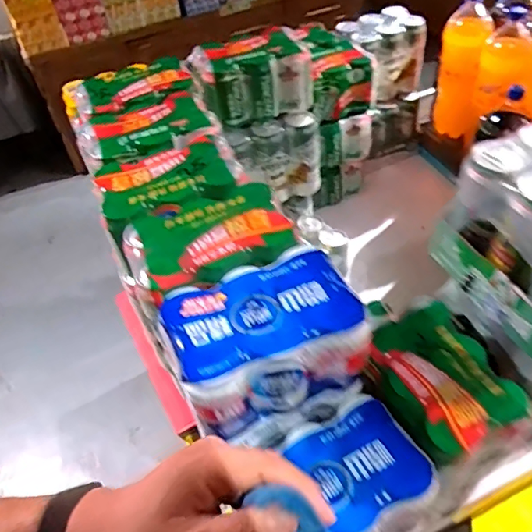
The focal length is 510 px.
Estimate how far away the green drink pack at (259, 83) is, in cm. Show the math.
Endpoints: (203, 88), (311, 62)
True size ≈ 20.5 cm
Size in pixels = √((311 − 203)² + (88 − 62)²) = 111 px
Depth = focal length × true size ÷ size in pixels = 510 × 20.5 ÷ 111 = 94.2 cm
